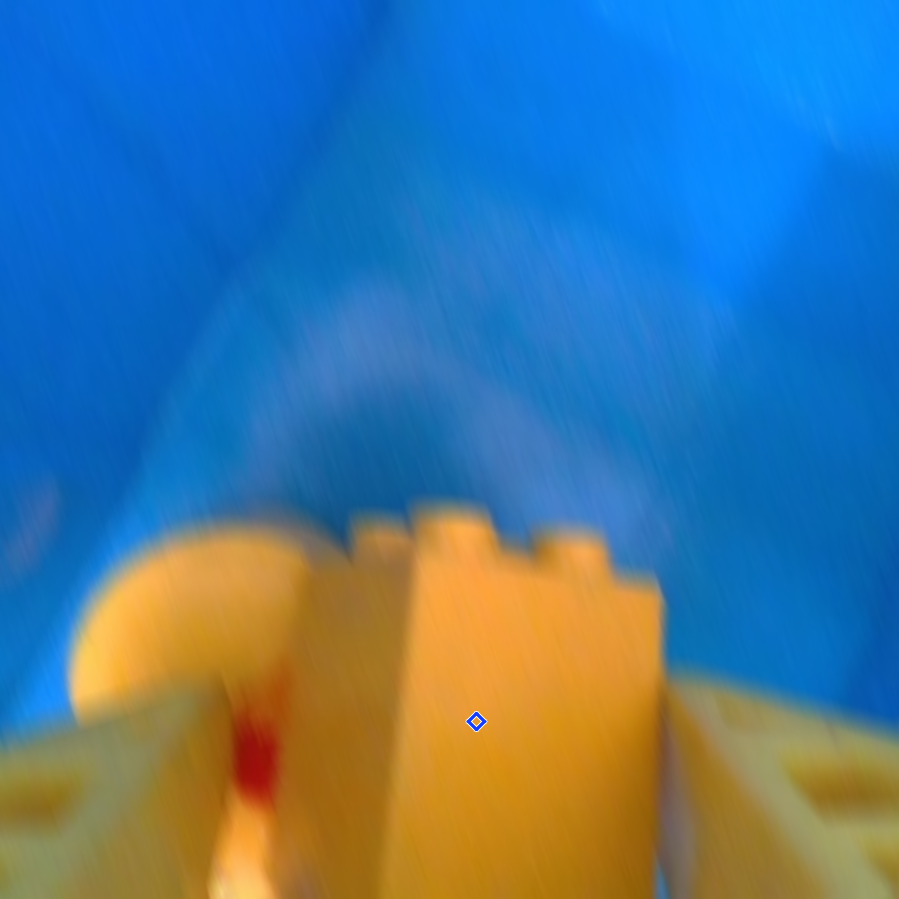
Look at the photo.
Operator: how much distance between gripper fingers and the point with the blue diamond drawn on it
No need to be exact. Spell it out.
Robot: two centimetres
